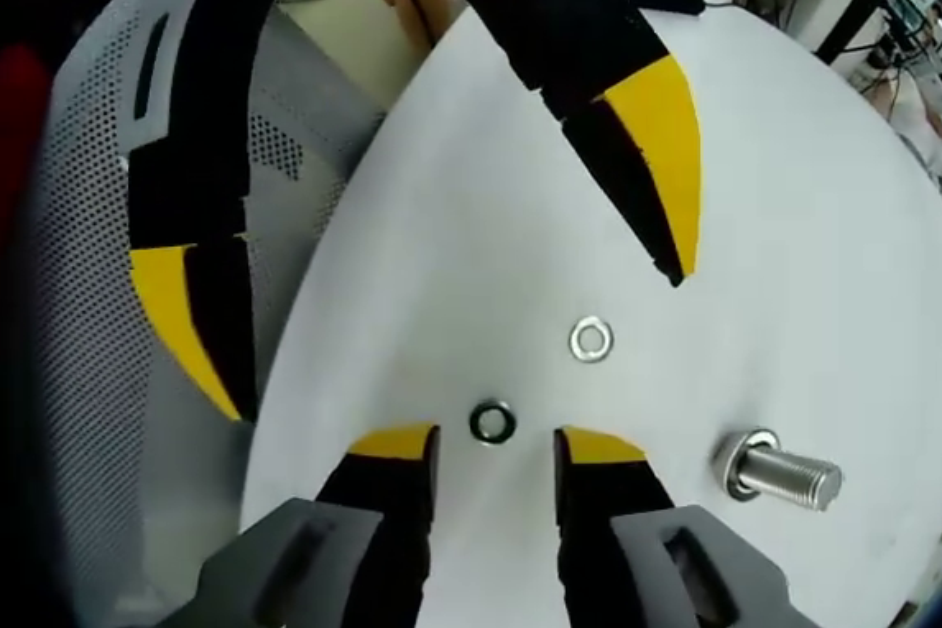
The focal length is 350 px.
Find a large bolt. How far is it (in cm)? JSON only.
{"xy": [753, 467], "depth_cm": 9.7}
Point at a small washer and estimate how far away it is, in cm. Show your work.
Location: (589, 326)
Edges: (574, 356), (606, 324)
Size in the image = √((606 − 574)² + (356 − 324)²) = 45 px
True size ≈ 1.9 cm
Distance from the camera = focal length × true size / size in the image = 350 × 1.9 / 45 = 14.8 cm
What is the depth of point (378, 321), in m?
0.151
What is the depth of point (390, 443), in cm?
9.1
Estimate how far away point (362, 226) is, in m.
0.163
